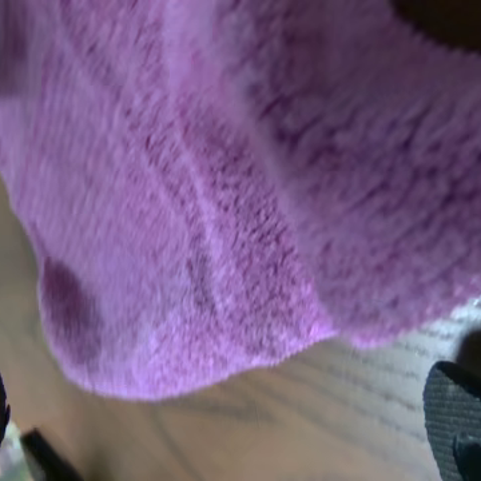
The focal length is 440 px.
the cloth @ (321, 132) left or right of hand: Right.
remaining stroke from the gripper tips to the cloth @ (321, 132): 0.6 in.
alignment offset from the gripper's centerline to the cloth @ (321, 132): 0.9 in to the right, 2.1 in up.
